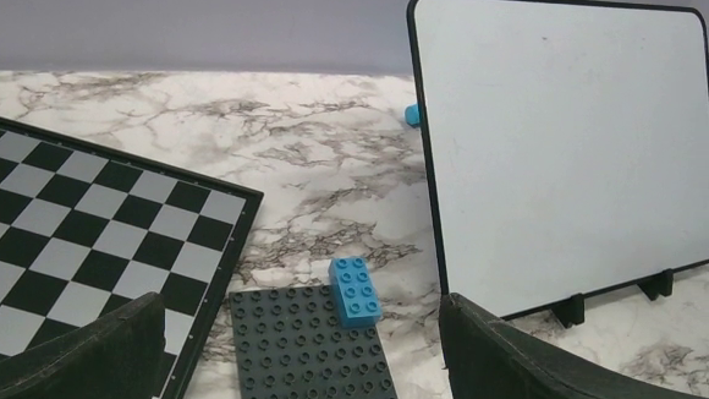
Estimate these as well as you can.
Input: Is the whiteboard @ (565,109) sitting left or right of the fingertips?
Output: Right
Input: In the direction the gripper is pointing, how far off is the whiteboard in mm?
Output: 319 millimeters
